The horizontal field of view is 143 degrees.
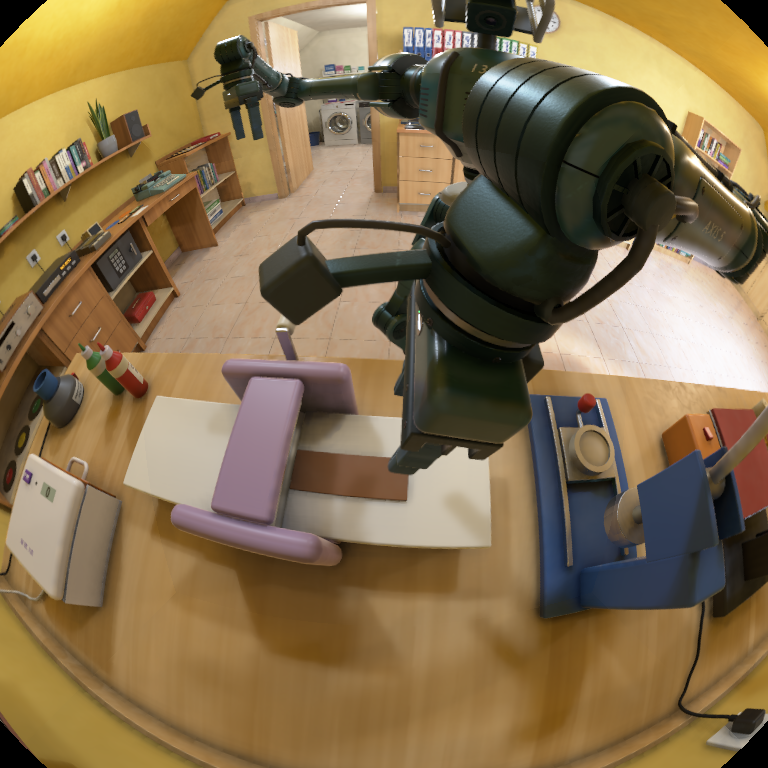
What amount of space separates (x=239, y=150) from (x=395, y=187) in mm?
1707

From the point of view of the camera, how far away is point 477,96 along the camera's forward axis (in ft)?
0.22

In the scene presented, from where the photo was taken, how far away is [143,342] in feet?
5.17

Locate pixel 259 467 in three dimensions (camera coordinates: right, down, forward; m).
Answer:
(-0.106, 0.071, 0.241)

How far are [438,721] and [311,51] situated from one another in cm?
698.4

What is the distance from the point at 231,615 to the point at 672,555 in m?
0.44

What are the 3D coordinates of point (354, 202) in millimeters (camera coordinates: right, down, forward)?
(-283, -1741, 2593)

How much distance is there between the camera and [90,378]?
1.521ft

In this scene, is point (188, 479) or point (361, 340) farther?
point (361, 340)

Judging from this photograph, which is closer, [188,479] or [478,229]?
[478,229]

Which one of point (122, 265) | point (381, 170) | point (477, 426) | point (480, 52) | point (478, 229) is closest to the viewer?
point (478, 229)

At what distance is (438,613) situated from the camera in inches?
10.51

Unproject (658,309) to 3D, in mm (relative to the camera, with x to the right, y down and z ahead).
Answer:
(2245, -609, 1758)

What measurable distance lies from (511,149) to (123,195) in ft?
9.14

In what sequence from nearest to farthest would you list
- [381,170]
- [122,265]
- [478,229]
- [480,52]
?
1. [478,229]
2. [480,52]
3. [122,265]
4. [381,170]

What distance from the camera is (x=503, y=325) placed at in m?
0.10

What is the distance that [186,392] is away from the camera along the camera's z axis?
43.7cm

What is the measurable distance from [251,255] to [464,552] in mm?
2446

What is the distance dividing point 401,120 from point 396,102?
2.18 meters

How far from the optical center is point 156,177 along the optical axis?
1.48 metres

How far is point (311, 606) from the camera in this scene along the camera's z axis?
0.895ft

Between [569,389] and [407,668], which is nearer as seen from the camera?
[407,668]

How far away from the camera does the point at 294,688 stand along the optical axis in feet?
0.69
